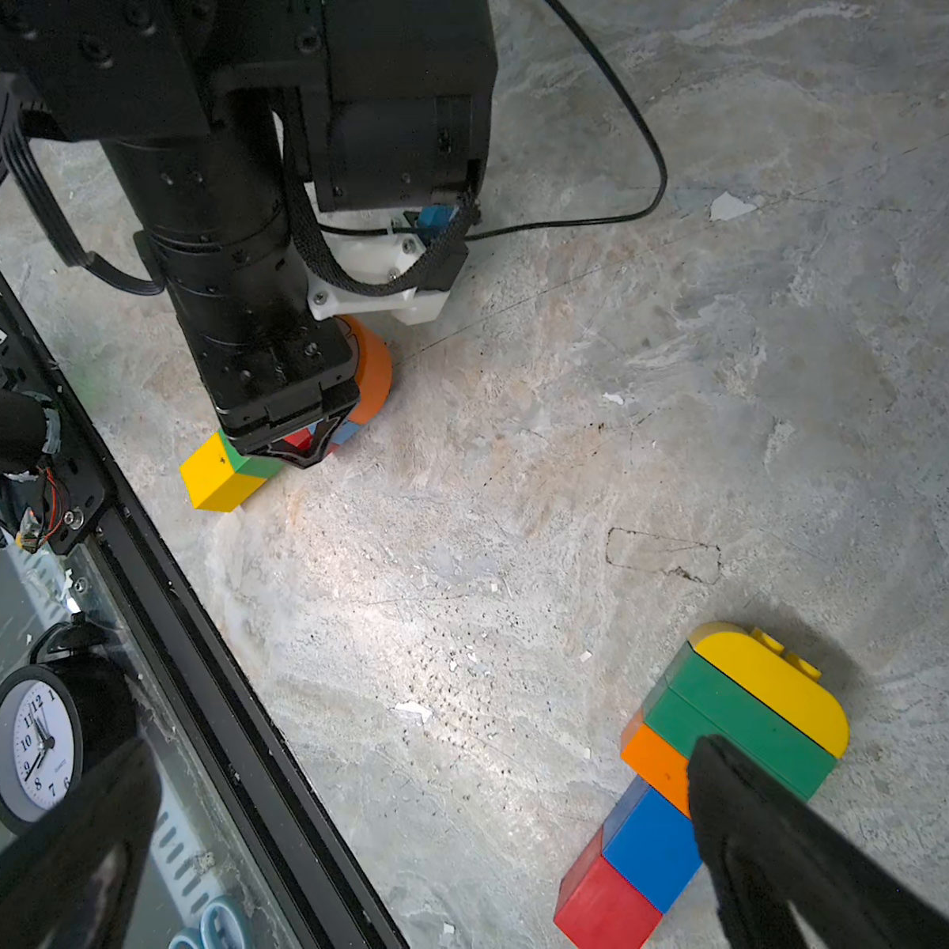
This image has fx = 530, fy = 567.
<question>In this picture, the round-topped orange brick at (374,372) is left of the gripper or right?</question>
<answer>left</answer>
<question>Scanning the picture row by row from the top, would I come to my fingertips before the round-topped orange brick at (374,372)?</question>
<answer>no</answer>
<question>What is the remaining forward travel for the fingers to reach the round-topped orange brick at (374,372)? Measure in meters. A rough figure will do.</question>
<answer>0.25</answer>
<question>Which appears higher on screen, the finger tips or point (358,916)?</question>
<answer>the finger tips</answer>
